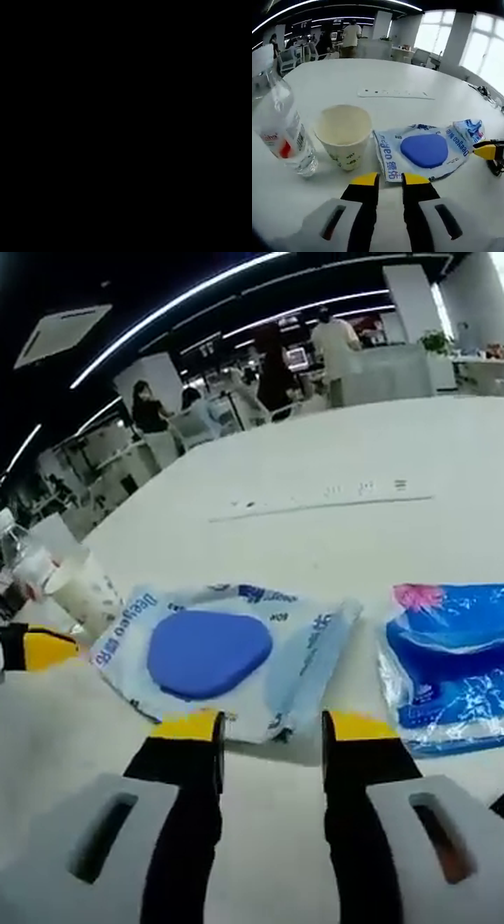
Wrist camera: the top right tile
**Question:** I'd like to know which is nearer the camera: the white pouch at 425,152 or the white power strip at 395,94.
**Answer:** The white pouch.

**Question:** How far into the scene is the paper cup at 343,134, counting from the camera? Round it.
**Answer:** 17 centimetres.

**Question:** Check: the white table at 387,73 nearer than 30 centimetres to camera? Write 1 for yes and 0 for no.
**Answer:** 0

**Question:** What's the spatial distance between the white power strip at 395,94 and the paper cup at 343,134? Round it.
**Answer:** 26 centimetres.

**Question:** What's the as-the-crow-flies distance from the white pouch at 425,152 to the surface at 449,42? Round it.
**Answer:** 335 centimetres.

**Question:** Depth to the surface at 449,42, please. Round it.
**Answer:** 186 centimetres.

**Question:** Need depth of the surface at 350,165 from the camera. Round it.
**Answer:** 15 centimetres.

